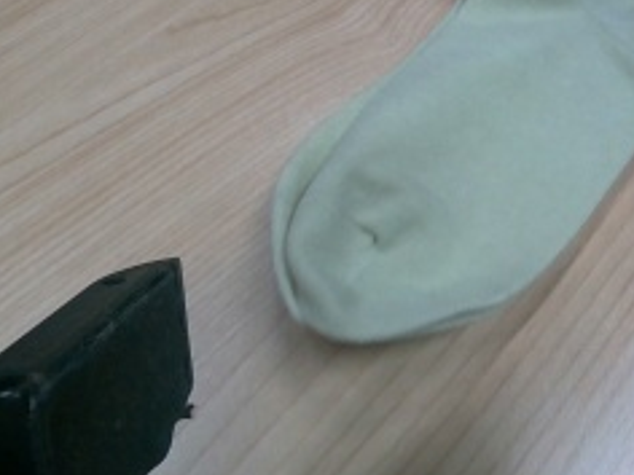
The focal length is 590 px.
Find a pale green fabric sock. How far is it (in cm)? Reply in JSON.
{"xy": [444, 183], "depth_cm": 17.5}
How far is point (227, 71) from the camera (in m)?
0.19
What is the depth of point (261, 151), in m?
0.17
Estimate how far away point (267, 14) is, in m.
0.20
